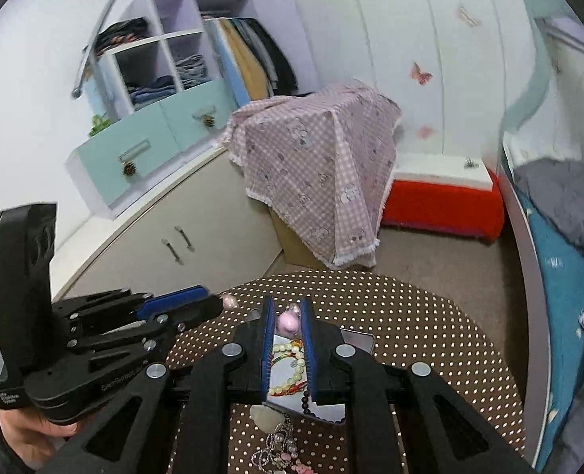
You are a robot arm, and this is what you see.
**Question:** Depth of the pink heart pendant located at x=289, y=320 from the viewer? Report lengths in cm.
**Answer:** From the viewpoint of this photo, the pink heart pendant located at x=289, y=320 is 12.0 cm away.

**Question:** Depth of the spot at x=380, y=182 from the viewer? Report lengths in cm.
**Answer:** From the viewpoint of this photo, the spot at x=380, y=182 is 113.3 cm away.

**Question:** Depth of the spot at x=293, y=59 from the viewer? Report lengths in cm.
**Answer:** From the viewpoint of this photo, the spot at x=293, y=59 is 117.0 cm away.

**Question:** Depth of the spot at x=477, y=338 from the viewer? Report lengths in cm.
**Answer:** From the viewpoint of this photo, the spot at x=477, y=338 is 21.8 cm away.

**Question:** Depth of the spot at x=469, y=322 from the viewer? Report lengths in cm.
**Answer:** From the viewpoint of this photo, the spot at x=469, y=322 is 23.7 cm away.

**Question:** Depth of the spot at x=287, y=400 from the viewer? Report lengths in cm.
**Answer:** From the viewpoint of this photo, the spot at x=287, y=400 is 23.2 cm away.

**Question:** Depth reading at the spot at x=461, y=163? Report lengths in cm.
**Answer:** From the lens, the spot at x=461, y=163 is about 109.8 cm away.

